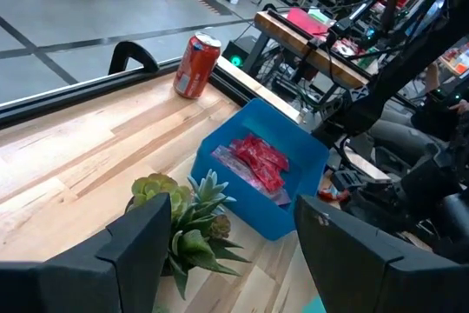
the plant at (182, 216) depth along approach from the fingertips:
138 mm
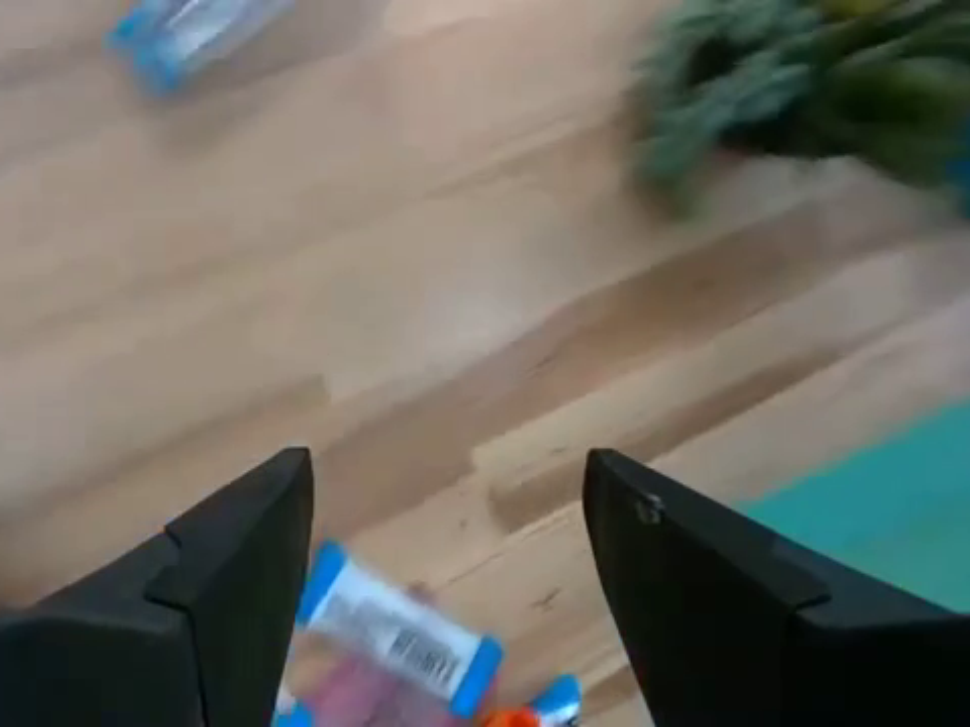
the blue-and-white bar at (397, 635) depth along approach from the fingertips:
123 mm
